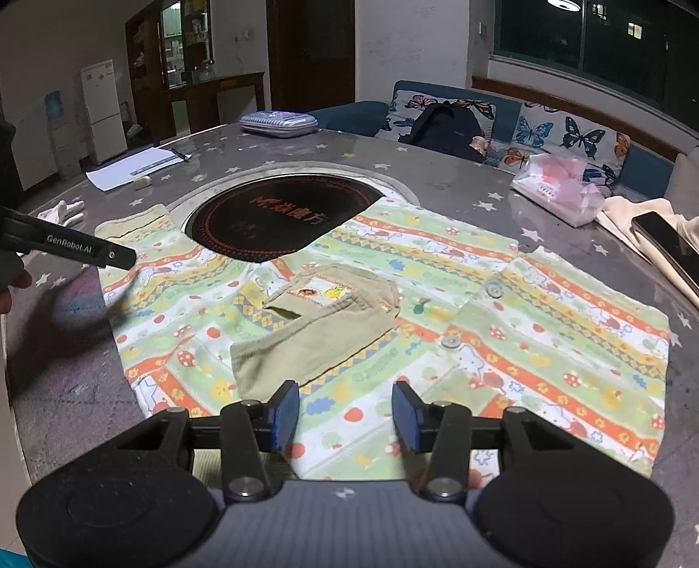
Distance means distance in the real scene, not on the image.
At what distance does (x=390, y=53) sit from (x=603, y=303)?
7.039 ft

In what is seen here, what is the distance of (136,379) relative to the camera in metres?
0.172

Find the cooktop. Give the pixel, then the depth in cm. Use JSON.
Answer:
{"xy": [281, 219], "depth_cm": 35.5}

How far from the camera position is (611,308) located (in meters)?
0.229

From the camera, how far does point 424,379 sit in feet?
0.561

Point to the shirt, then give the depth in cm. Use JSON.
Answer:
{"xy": [548, 337], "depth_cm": 20.5}

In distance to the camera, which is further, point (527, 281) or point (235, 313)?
point (527, 281)

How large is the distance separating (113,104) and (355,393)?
4.784 metres

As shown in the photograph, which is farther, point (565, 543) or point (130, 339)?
point (130, 339)

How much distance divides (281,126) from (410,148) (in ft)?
0.869

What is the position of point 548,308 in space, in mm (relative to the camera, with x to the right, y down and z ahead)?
(154, 17, 229)

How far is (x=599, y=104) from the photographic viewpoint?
153.9 centimetres

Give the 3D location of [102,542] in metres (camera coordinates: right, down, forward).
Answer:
(-0.038, 0.039, 0.029)

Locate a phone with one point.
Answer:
[671, 251]

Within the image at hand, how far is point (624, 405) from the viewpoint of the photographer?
151 millimetres

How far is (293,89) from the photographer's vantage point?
2487 mm

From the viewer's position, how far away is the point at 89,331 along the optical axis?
21.3 centimetres

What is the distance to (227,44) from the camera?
2366mm

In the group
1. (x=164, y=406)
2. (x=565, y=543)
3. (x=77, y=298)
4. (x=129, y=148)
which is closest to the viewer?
(x=565, y=543)

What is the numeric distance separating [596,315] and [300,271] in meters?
0.248
